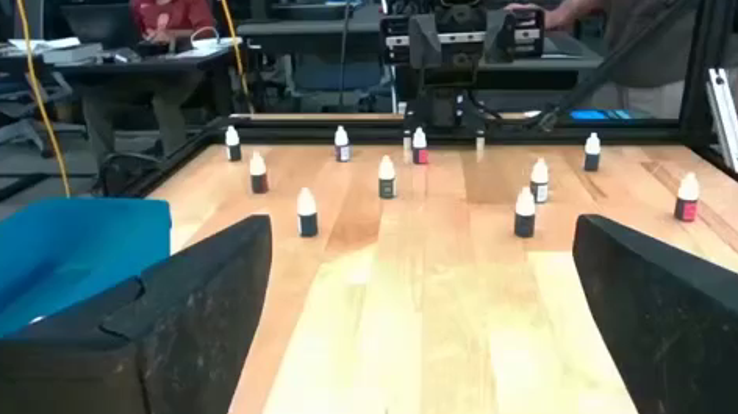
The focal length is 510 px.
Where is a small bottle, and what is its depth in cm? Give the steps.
Pixel: (685, 211)
Opposite edges: (684, 221), (689, 173)
Size in pixels = √((689 − 684)² + (221 − 173)²) = 48 px
Actual size ≈ 5.0 cm
Depth = focal length × actual size / size in pixels = 510 × 5.0 / 48 = 53.1 cm
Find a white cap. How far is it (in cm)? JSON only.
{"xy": [307, 203], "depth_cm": 50.4}
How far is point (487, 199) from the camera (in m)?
0.575
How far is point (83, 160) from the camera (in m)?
2.739
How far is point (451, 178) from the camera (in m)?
0.633
